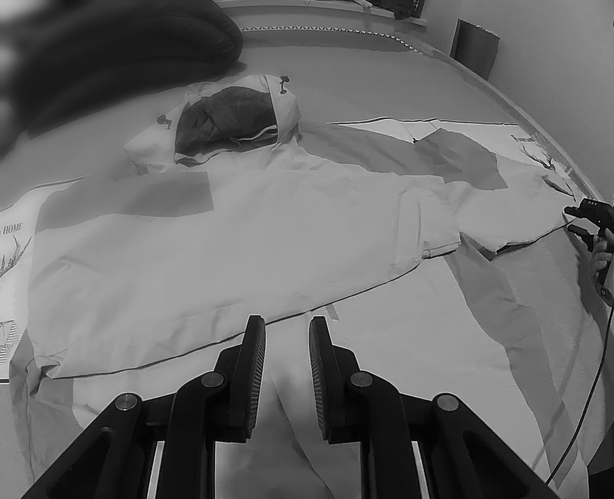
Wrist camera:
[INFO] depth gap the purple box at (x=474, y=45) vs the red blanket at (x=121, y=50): 45.0 centimetres
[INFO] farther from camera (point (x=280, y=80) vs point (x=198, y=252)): point (x=280, y=80)
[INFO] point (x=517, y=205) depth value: 40.8 centimetres
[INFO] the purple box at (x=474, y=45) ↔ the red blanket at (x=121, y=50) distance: 130.3 centimetres
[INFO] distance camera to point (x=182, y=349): 22.9 centimetres
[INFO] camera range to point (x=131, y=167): 35.7 centimetres
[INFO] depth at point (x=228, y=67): 57.6 centimetres
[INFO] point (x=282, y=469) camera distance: 17.9 centimetres
